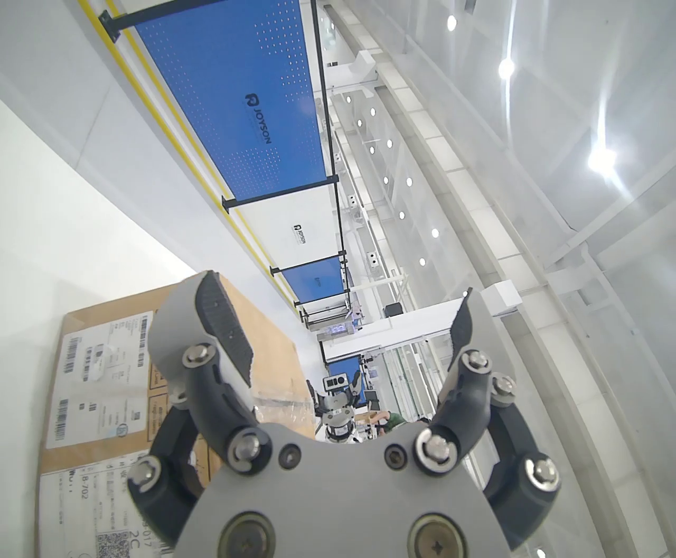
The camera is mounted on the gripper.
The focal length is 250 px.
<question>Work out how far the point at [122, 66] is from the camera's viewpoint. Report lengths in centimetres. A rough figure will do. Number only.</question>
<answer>125</answer>
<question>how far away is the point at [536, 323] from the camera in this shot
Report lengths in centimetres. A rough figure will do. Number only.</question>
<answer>502</answer>
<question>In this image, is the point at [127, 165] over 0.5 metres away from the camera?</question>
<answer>yes</answer>
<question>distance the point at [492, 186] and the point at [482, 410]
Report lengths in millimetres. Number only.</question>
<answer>6905</answer>
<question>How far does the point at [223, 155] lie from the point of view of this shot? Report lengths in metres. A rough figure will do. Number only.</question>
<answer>2.00</answer>
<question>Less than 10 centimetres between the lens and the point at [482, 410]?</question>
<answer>yes</answer>
